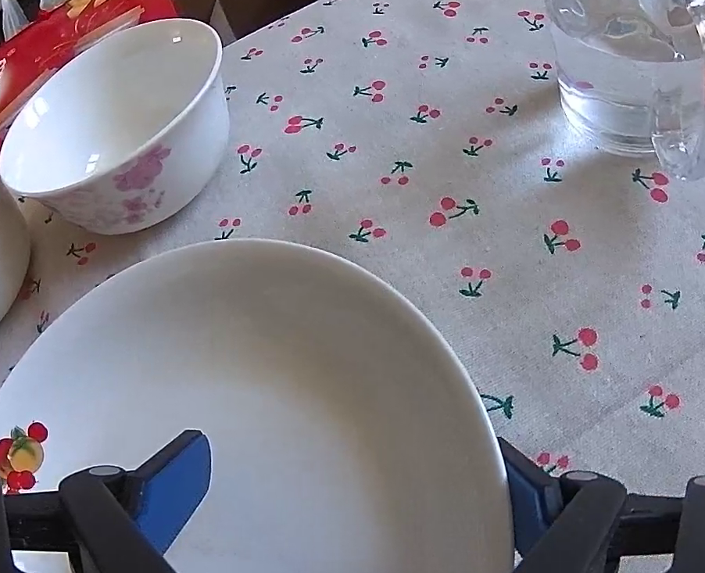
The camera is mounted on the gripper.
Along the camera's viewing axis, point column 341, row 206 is 23 cm out.
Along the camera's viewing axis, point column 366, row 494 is 14 cm out.
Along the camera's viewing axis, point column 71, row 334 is 17 cm out.
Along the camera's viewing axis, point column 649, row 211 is 19 cm out.
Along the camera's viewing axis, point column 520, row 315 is 18 cm out.
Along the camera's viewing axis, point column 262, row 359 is 17 cm out.
